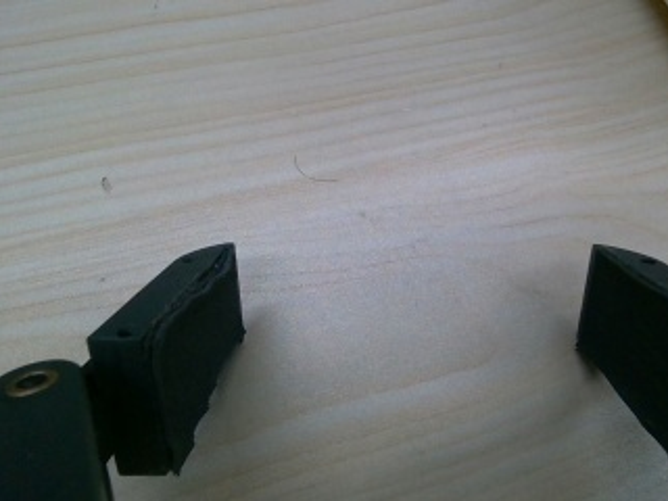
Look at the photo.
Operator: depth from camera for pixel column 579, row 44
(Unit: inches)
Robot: 5.7
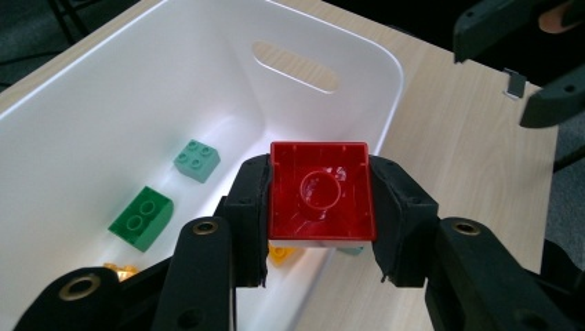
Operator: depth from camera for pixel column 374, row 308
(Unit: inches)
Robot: 10.2
